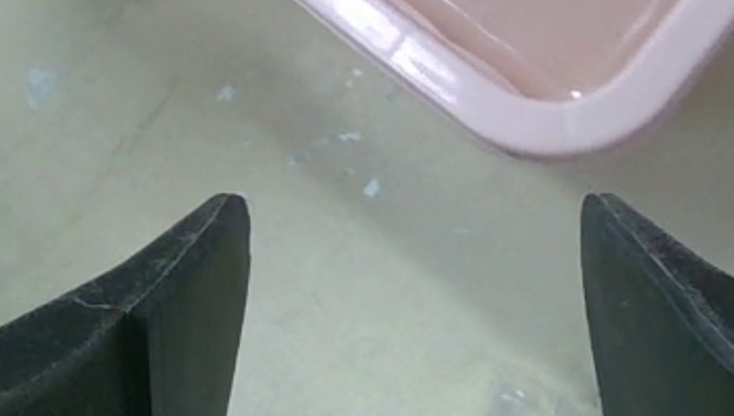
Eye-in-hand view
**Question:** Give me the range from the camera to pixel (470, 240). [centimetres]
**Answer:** 33.7 centimetres.

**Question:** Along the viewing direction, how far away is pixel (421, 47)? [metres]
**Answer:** 0.195 metres.

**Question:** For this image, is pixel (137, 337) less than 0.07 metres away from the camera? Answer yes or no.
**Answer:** No.

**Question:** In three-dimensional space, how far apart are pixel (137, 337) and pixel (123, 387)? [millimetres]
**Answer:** 6 millimetres.

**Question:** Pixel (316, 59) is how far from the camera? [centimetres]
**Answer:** 35.6 centimetres.

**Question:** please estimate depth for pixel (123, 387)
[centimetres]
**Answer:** 9.0 centimetres.

